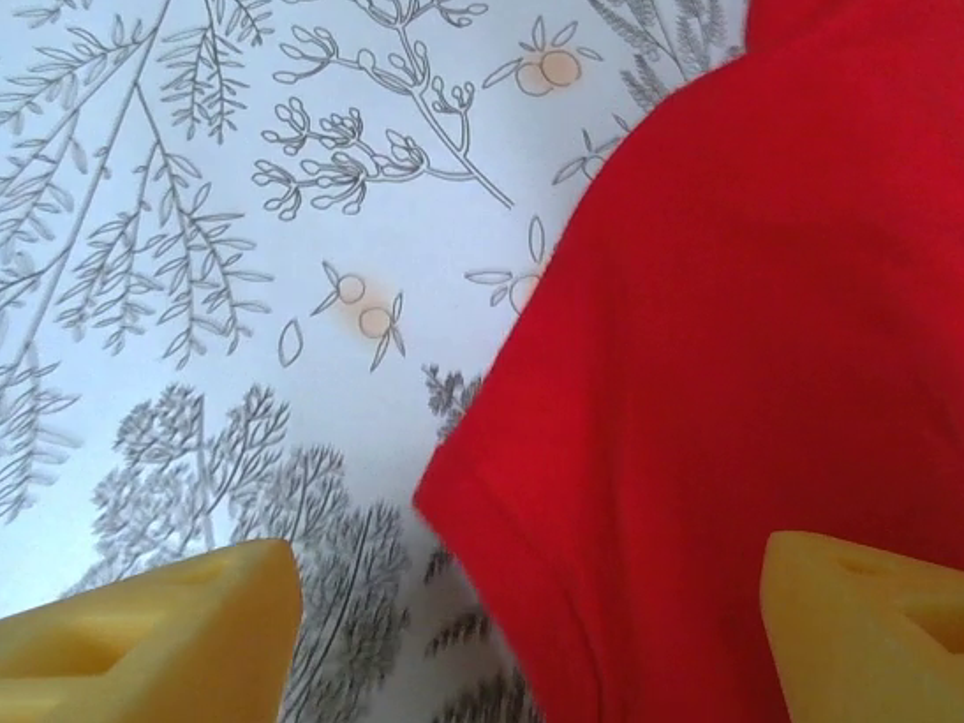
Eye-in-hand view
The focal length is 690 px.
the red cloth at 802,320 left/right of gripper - Right.
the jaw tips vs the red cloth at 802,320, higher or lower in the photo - Lower.
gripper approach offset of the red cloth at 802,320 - 0.064 metres.
